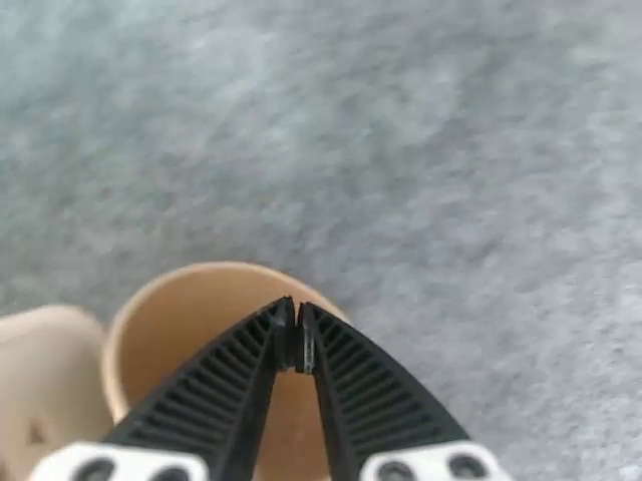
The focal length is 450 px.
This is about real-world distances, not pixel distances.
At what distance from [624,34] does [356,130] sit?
8.4cm

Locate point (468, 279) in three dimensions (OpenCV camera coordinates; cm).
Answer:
(4.8, 1.3, 16.0)

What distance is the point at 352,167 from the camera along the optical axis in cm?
14.8

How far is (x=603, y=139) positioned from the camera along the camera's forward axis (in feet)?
0.47

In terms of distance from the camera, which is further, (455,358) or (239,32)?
(455,358)

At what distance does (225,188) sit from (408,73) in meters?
0.07

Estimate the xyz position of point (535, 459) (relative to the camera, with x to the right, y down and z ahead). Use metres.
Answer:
(0.082, 0.088, 0.182)

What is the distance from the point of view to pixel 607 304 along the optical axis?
161mm

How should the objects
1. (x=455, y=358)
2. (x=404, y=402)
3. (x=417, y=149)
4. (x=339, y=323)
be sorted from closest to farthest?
(x=404, y=402) → (x=339, y=323) → (x=417, y=149) → (x=455, y=358)

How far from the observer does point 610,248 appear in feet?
0.51

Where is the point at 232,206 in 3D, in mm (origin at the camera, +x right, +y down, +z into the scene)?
(-34, -12, 153)

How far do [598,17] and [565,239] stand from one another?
0.227 ft

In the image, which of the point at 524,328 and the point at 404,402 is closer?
the point at 404,402

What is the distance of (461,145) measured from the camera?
146 millimetres

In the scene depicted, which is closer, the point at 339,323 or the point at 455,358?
the point at 339,323

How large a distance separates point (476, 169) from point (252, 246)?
0.08m

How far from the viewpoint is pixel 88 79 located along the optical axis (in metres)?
0.14

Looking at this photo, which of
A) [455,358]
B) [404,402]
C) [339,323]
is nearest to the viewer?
[404,402]

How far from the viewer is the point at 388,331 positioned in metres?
0.17

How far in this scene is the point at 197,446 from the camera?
0.08 m

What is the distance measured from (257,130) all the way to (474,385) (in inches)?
4.81

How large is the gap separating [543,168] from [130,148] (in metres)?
0.13

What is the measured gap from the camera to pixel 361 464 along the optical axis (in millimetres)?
77
